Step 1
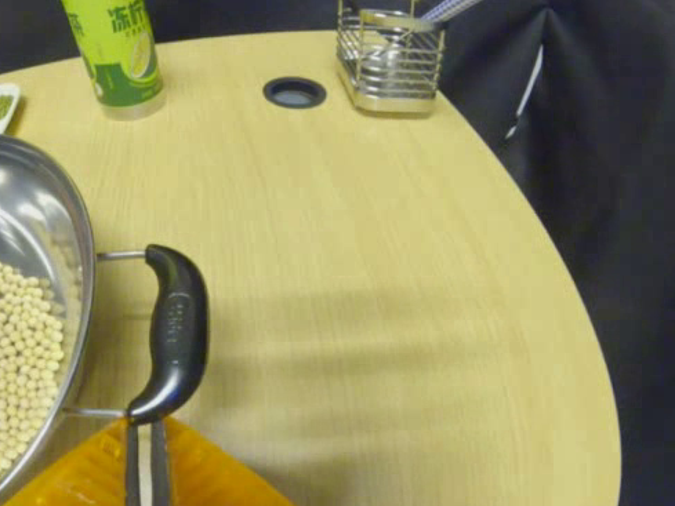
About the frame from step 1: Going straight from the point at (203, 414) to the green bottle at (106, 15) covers 30 cm.
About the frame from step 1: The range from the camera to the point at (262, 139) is 32 cm.
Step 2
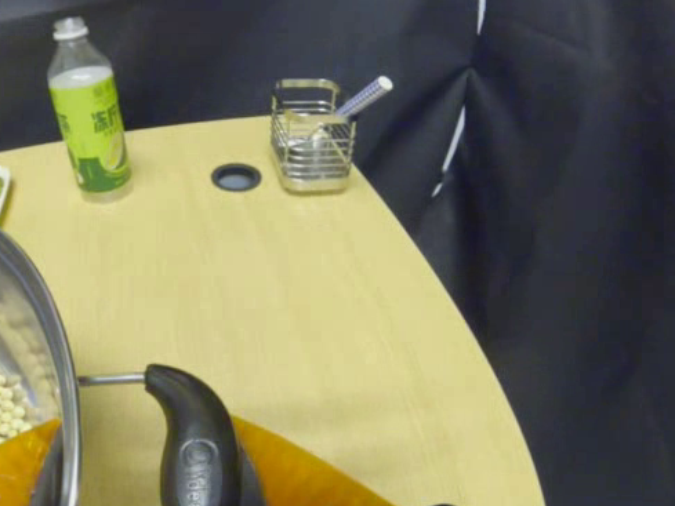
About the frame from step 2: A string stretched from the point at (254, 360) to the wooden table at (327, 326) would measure 6 cm.
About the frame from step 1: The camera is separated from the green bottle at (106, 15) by 25 cm.
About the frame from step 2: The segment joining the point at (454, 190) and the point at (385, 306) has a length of 66 cm.
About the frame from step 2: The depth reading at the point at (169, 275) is 35 cm.
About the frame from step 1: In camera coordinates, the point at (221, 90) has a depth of 37 cm.
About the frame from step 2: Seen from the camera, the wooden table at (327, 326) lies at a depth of 34 cm.
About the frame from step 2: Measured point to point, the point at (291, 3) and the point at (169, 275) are 53 cm apart.
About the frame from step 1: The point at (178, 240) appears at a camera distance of 25 cm.
